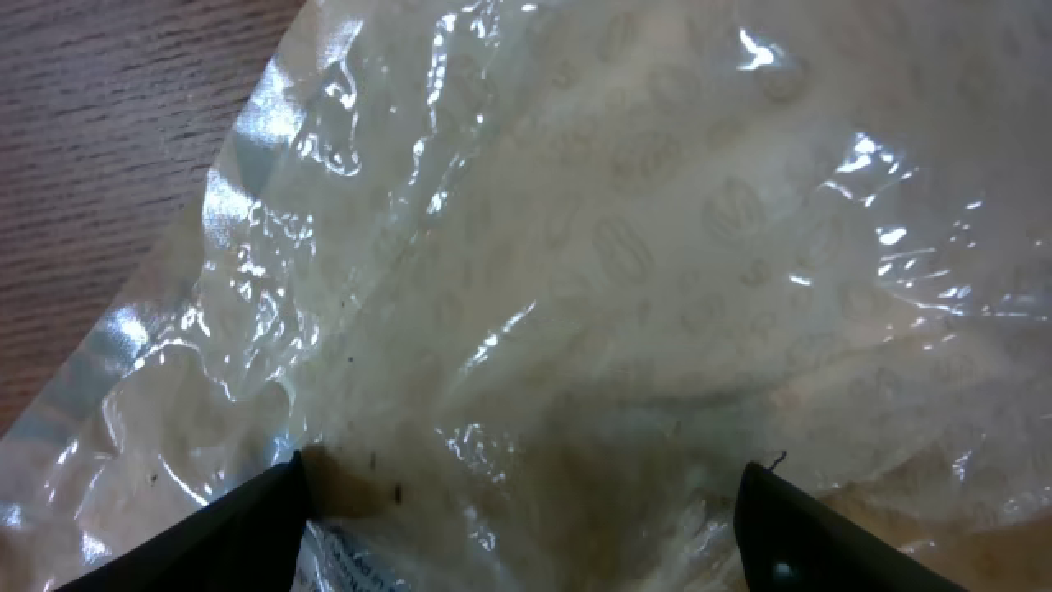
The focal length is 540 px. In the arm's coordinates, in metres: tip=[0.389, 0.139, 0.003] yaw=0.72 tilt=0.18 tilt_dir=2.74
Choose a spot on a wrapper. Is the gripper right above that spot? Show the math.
Wrapper: at (604, 247)
Where the gripper would land: (520, 484)
Gap right in the image ≈ 0.014 m
Gap up in the image ≈ 0.042 m
Image right, in the arm's axes = (cos(yaw), sin(yaw)) = (cos(0.72), sin(0.72)) = (0.752, 0.659)
Image up, in the arm's axes = (-sin(yaw), cos(yaw)) = (-0.659, 0.752)
Move = gap right · image right + gap up · image up = 0.014 · (0.752, 0.659) + 0.042 · (-0.659, 0.752) = (-0.017, 0.041) m
Goal = tip + move = (0.389, 0.139) + (-0.017, 0.041) = (0.372, 0.180) m
Length of the move = √((-0.017)² + 0.041²) = 0.044 m
Lined up (within 0.02 m)? 0.044 ≥ 0.02, so no
